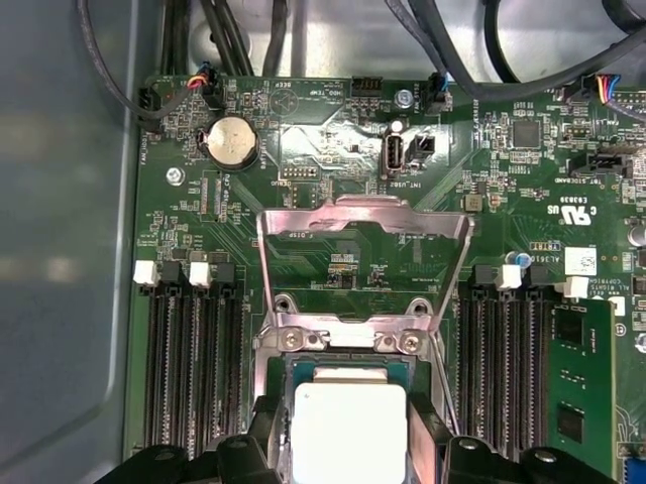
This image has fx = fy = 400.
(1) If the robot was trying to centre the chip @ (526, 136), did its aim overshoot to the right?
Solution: No
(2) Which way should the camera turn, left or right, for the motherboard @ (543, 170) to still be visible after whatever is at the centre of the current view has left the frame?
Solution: Right
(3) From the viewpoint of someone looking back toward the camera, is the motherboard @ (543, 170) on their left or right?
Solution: Left
